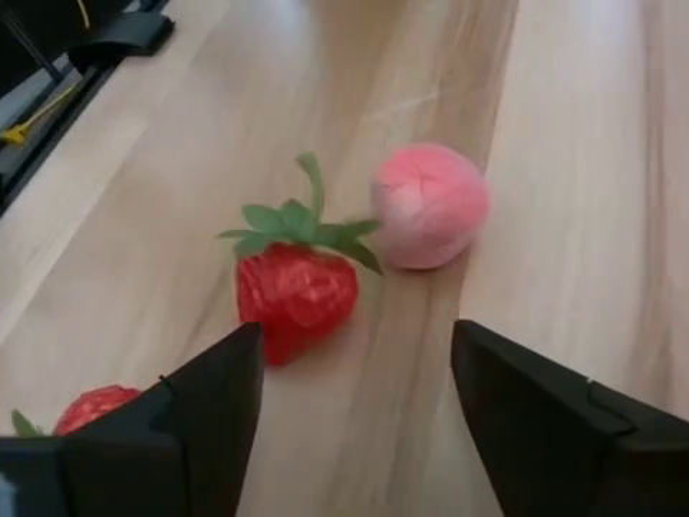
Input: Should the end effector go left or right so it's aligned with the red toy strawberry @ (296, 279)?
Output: Left.
